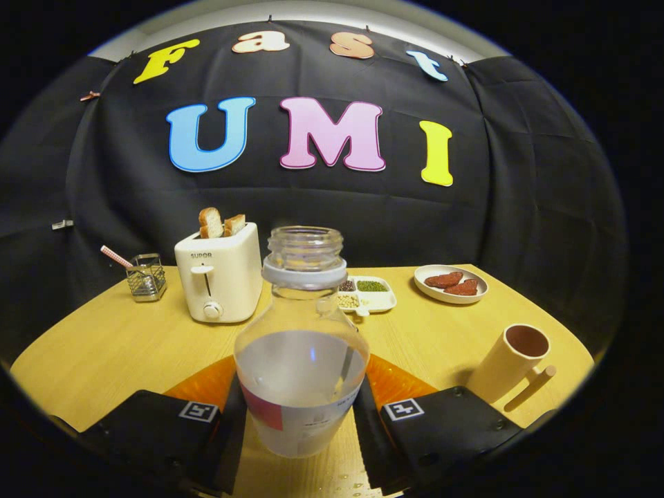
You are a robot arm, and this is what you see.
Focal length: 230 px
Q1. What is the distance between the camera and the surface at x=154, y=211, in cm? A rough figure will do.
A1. 55 centimetres

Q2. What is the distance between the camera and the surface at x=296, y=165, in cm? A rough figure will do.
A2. 63 centimetres

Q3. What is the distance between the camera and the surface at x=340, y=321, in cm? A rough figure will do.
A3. 9 centimetres

